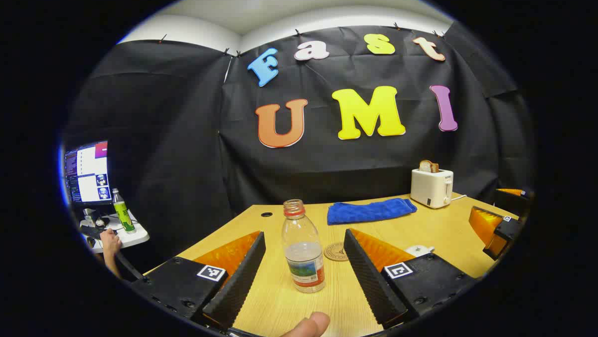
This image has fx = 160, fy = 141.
Quick one: depth of the spot at 278,250?
Options: 0.796 metres | 0.537 metres | 0.362 metres
Answer:
0.362 metres
Find the distance between the spot at 278,250 and the spot at 238,190.
Options: 0.581 metres | 0.851 metres
Answer:
0.581 metres
Quick one: depth of the spot at 190,81?
Options: 1.290 metres | 0.336 metres | 0.171 metres | 0.658 metres
Answer:
0.658 metres
What's the spatial distance between the spot at 216,68 and the spot at 266,236?
Options: 2.003 metres | 1.210 metres
Answer:
1.210 metres
From the camera's point of view, which is nearer: the spot at 266,236 or the spot at 216,68?
Options: the spot at 216,68 | the spot at 266,236
Answer:
the spot at 266,236
